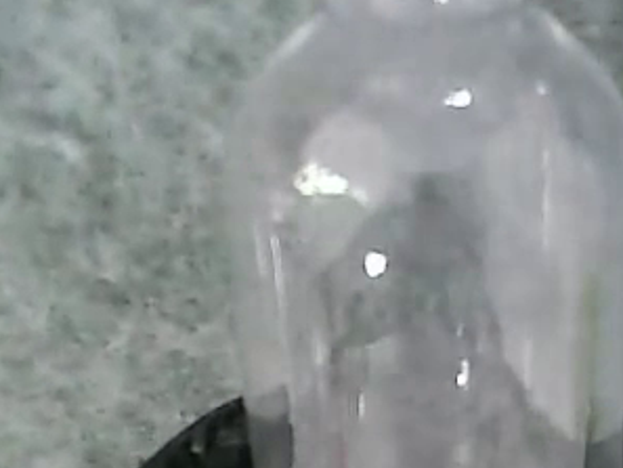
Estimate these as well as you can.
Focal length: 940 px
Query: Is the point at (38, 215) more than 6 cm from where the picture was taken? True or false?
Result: true
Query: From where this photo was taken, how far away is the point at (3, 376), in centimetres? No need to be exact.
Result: That's 14 cm.
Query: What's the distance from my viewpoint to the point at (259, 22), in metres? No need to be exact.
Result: Depth: 0.12 m.
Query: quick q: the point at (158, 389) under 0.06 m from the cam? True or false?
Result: false
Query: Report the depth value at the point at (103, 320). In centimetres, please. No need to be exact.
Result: Approximately 13 cm.
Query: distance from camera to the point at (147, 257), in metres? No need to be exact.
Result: I'd estimate 0.13 m.
